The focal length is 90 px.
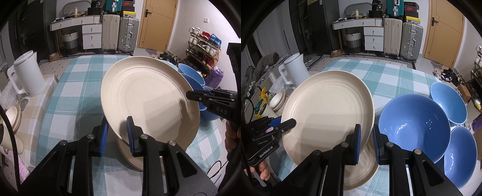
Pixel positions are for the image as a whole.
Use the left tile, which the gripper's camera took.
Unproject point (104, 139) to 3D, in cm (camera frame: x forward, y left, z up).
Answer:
(8.2, 1.3, -4.4)

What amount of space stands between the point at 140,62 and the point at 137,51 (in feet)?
7.80

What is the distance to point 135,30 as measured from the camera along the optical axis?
1.60 metres

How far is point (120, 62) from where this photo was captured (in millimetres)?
168

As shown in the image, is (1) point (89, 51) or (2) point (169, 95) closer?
(2) point (169, 95)

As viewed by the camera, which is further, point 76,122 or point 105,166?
point 76,122

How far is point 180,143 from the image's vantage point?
0.375ft

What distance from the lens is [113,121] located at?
123 mm

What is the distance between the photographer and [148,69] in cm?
19.5

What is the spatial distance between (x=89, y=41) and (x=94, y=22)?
0.43 metres

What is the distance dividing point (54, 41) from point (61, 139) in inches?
92.34

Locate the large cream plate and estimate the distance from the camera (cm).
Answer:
(144, 98), 16.5 cm

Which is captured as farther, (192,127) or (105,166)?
(105,166)

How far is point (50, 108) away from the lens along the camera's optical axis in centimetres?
26.9

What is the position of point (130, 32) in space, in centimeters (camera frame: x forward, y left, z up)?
(161.9, -27.3, 132.6)

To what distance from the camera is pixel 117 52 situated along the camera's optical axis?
1.99 m

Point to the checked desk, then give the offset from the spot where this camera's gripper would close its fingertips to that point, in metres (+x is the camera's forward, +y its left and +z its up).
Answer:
(78, 84), offset (0.238, 0.170, 0.078)

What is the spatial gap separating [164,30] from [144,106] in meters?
3.10

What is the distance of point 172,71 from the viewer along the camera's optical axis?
193mm

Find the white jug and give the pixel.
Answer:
(28, 74)
